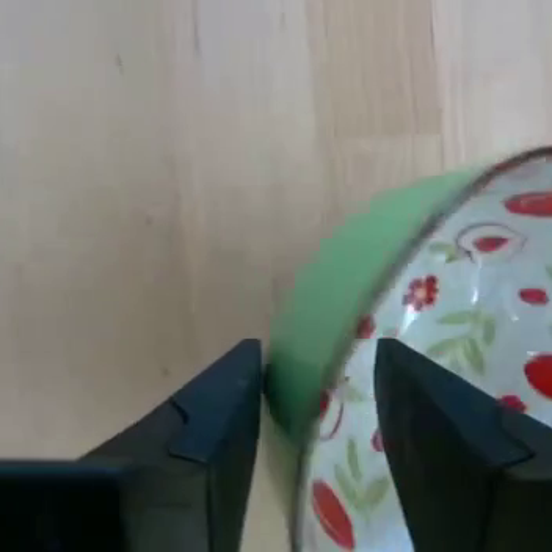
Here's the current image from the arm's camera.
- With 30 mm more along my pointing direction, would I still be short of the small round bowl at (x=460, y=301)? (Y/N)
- Y
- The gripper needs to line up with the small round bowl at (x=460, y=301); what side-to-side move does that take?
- 4.7 cm right
